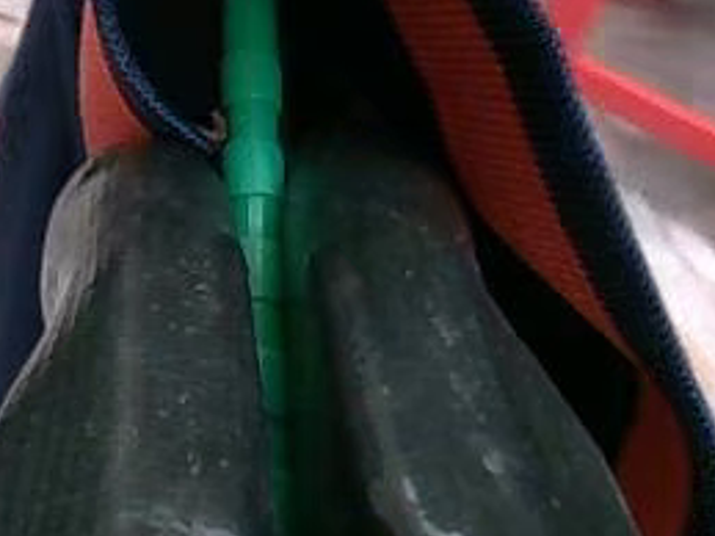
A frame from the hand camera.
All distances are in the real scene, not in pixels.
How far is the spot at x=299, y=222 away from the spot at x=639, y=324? 0.028m
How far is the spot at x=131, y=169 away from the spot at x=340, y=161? 0.016m
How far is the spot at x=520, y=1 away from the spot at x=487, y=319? 0.022m
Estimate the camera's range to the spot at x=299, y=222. 0.082m
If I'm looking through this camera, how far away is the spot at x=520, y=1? 0.076m
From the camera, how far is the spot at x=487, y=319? 0.069m
